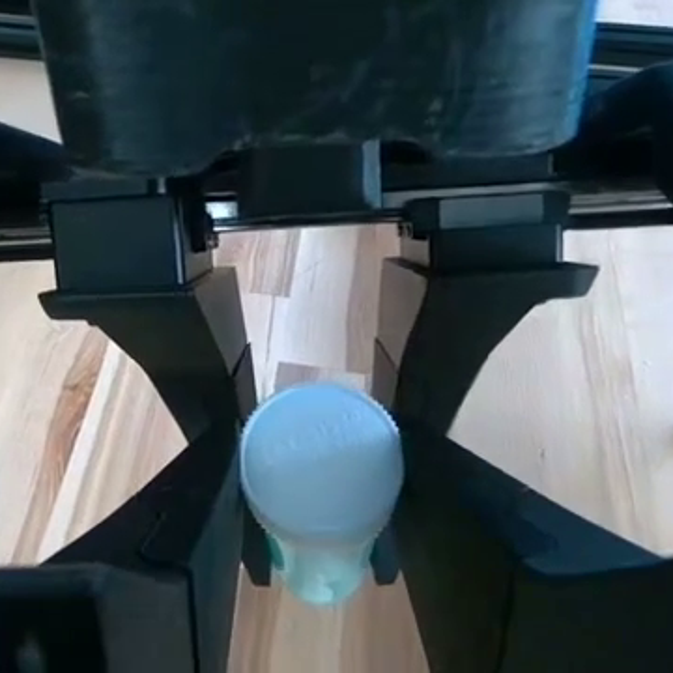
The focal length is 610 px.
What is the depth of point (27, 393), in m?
0.296
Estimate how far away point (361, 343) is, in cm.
30.9
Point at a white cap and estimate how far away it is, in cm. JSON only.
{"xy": [320, 445], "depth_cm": 9.6}
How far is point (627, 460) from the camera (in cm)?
27.5
